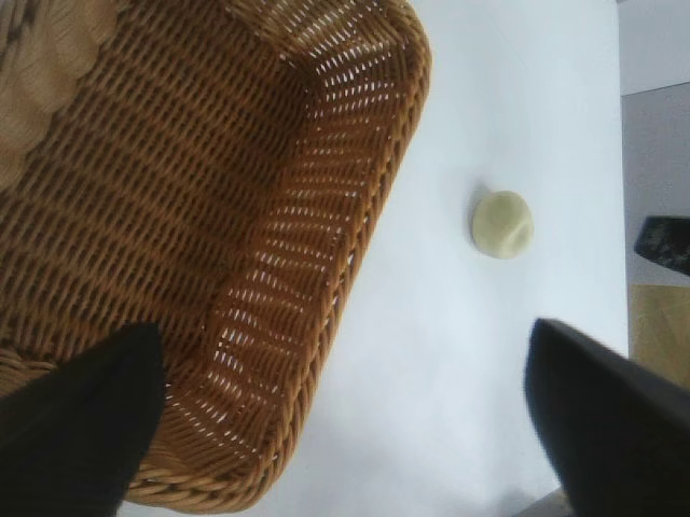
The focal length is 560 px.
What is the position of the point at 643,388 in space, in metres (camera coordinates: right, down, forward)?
(0.046, 0.023, 0.088)

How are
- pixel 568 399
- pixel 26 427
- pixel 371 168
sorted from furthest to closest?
pixel 371 168
pixel 568 399
pixel 26 427

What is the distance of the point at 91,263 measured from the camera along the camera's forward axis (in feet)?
0.929

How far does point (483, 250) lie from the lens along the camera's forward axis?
51.2 cm

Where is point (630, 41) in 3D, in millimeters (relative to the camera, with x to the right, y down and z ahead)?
(361, -263, 727)

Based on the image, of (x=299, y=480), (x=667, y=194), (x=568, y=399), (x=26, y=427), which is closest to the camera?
(x=26, y=427)

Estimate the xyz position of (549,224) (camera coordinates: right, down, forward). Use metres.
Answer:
(0.210, -0.021, 0.595)

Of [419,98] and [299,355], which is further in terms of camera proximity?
[419,98]

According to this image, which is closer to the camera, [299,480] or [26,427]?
[26,427]

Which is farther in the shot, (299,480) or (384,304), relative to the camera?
(384,304)

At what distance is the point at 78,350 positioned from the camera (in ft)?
0.908

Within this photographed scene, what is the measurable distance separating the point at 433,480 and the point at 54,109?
1.316ft

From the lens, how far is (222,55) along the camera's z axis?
0.330 m

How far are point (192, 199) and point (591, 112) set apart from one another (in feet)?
1.683

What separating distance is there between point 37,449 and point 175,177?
0.821 ft

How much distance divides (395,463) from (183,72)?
0.330 m

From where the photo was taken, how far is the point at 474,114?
0.509m

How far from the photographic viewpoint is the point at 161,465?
0.224m

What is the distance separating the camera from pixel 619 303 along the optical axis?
700 millimetres

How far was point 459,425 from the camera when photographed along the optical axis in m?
0.500

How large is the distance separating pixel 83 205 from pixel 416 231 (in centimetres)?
26.3

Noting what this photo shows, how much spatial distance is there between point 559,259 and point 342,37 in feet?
1.246

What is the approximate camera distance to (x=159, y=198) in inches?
12.02
